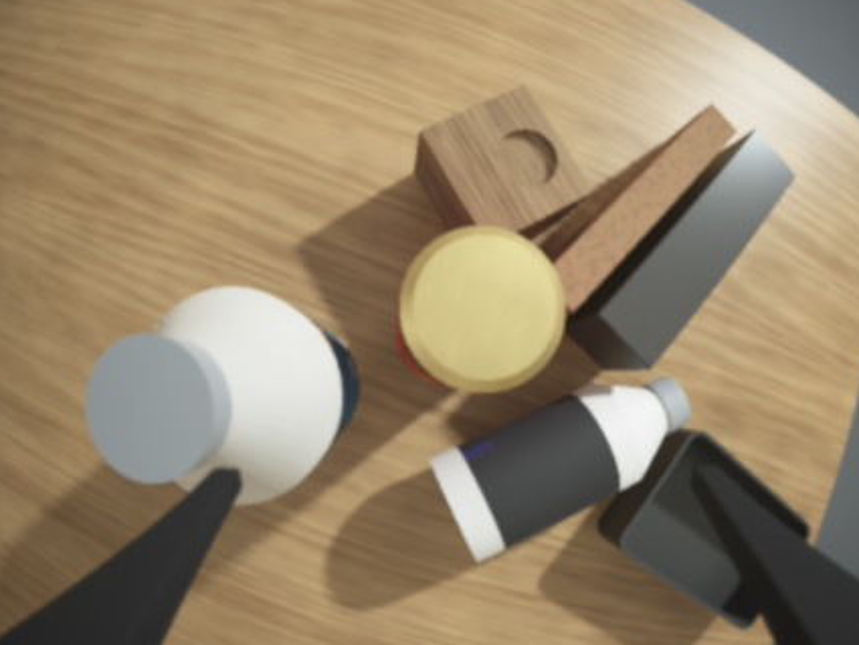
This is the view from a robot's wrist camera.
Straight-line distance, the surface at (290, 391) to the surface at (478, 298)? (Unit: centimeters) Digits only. 6.3
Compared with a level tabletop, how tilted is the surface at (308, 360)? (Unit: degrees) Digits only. 62
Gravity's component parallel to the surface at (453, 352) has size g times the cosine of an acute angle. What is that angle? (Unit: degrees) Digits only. 90
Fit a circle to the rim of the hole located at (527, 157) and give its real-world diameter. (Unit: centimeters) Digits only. 3.1
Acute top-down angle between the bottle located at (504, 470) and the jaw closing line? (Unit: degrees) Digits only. 23
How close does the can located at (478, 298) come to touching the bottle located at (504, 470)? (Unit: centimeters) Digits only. 2.7
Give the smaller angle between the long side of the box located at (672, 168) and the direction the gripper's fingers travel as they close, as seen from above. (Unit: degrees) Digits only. 45
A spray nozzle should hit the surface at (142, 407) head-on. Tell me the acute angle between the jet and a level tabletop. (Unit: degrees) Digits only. 90
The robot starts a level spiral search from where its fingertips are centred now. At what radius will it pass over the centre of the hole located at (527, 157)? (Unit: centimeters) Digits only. 13.3
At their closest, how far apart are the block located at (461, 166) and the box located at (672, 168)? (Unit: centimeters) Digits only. 1.1
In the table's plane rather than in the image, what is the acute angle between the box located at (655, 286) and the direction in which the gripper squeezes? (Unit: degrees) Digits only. 46
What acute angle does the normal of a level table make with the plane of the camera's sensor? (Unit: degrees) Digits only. 83
